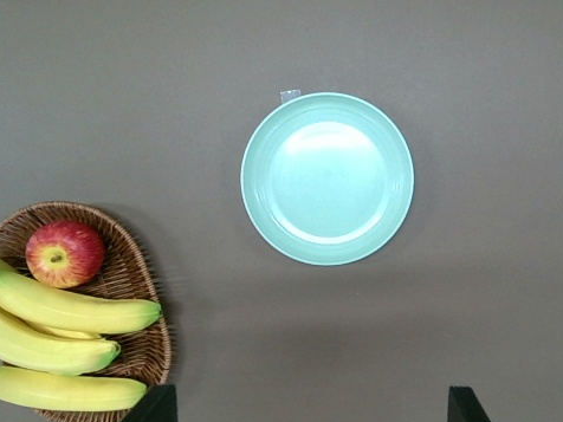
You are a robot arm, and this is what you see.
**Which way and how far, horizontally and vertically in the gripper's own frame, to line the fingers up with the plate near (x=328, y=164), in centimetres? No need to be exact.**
left: 1, up: 10

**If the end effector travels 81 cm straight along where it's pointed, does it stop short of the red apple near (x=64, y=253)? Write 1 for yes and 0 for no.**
0

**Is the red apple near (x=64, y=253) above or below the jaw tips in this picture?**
above

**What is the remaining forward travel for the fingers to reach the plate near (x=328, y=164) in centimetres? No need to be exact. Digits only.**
39

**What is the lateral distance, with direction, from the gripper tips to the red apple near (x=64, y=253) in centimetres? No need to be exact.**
left: 30

